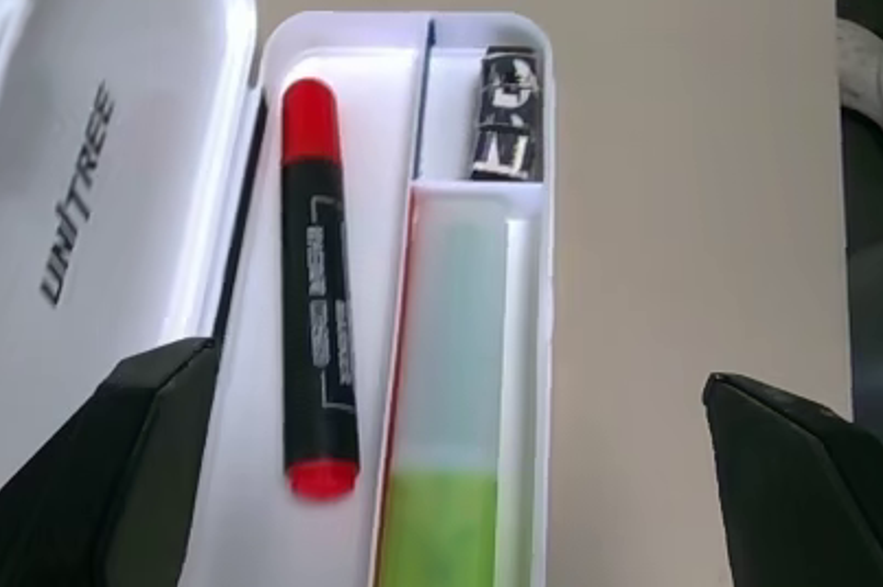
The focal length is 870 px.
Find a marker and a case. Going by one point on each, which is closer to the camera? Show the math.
Marker: at (318, 351), depth ≈ 21.2 cm
Case: at (93, 167), depth ≈ 19.1 cm
Depths: 19.1 < 21.2
Closer to the camera: case
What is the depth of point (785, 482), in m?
0.096
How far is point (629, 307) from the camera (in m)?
0.227
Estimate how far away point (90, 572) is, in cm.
8.0
